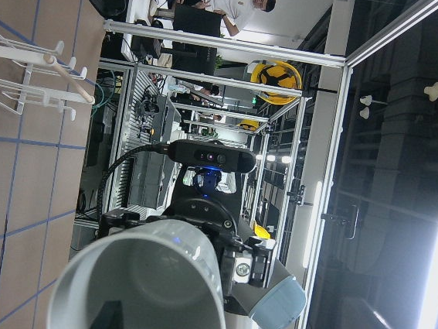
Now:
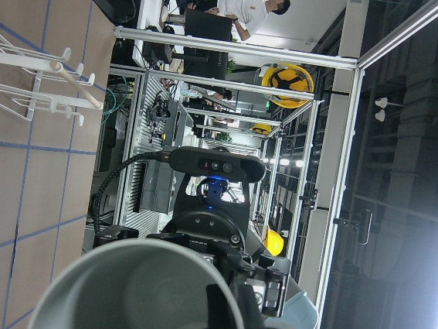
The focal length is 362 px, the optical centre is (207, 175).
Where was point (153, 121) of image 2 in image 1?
[141, 116]
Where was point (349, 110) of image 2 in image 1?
[338, 107]
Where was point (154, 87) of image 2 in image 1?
[143, 81]
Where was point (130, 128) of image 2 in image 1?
[118, 123]
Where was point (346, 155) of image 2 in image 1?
[334, 151]
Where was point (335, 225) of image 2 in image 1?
[323, 220]
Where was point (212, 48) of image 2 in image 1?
[201, 43]
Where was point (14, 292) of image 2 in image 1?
[3, 287]
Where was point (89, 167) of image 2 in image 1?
[78, 162]
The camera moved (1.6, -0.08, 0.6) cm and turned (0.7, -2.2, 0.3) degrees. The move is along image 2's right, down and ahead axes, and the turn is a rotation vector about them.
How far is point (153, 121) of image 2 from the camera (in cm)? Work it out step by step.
In image 1: (141, 116)
Lens distortion: small
Corrected for the turn = (141, 116) rotated by (-0.7, 2.2, -0.3) degrees = (155, 121)
Shift in x = 155 − 153 = 2 px, too small to triangulate
Estimated depth ≈ 225.8 cm
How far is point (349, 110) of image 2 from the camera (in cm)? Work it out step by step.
In image 1: (338, 107)
Lens distortion: small
Corrected for the turn = (338, 107) rotated by (-0.7, 2.2, -0.3) degrees = (353, 110)
Shift in x = 353 − 349 = 4 px, too small to triangulate
Estimated depth ≈ 134.0 cm
